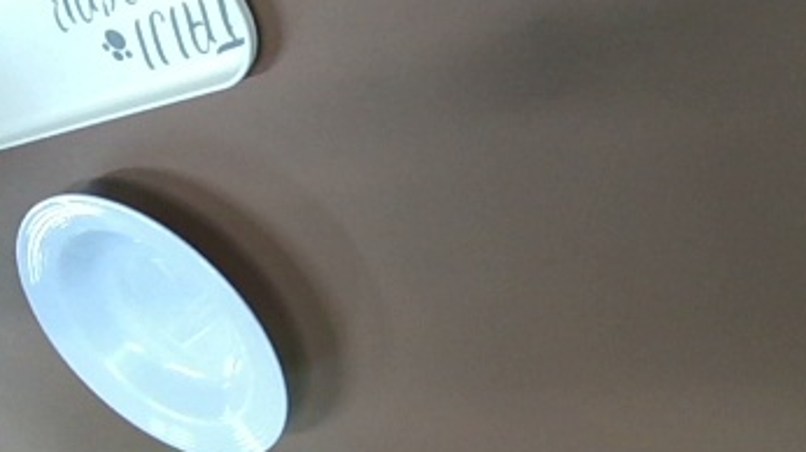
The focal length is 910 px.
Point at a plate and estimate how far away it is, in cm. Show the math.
Pixel: (136, 311)
Endpoints: (33, 209), (270, 446)
Apparent size = √((270 - 33)² + (446 - 209)²) = 335 px
True size ≈ 21.6 cm
Distance from the camera = focal length · true size / apparent size = 910 · 21.6 / 335 = 58.7 cm
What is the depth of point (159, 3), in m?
0.468
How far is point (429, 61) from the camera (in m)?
0.407
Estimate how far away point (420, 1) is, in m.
0.392
